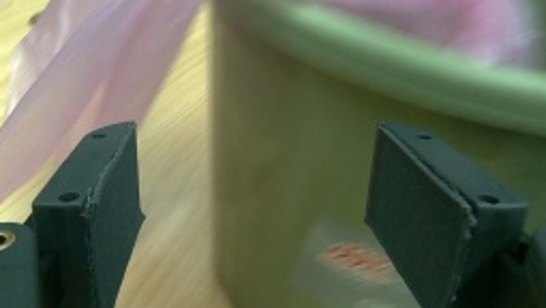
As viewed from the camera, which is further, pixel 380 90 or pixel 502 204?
pixel 380 90

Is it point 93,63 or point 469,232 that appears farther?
point 93,63

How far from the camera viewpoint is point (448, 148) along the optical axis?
0.095m

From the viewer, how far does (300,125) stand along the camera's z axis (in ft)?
0.492

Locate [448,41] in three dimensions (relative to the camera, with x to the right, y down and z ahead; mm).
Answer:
(50, -32, 140)

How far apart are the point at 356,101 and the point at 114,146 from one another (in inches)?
2.79

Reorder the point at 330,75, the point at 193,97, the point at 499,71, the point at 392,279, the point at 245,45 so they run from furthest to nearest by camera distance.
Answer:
the point at 193,97 > the point at 392,279 > the point at 245,45 > the point at 330,75 > the point at 499,71

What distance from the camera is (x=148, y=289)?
0.269m

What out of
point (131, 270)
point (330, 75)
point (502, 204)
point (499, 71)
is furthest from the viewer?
point (131, 270)

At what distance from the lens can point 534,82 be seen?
109 millimetres

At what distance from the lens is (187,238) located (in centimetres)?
30.2

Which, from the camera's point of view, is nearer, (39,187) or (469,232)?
(469,232)

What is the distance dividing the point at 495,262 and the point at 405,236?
0.74 inches

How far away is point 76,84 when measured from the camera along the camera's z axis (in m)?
0.139

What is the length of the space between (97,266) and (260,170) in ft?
0.354

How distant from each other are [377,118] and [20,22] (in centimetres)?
48.2

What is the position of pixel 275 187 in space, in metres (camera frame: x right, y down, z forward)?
(0.000, 0.013, 0.178)

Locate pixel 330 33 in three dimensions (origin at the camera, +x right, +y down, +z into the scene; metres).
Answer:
(0.014, -0.030, 0.117)

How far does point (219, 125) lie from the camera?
198 mm

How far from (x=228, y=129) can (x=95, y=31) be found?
72mm

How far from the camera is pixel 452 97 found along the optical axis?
0.361ft

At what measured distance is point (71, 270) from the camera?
72 millimetres

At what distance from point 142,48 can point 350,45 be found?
0.061m
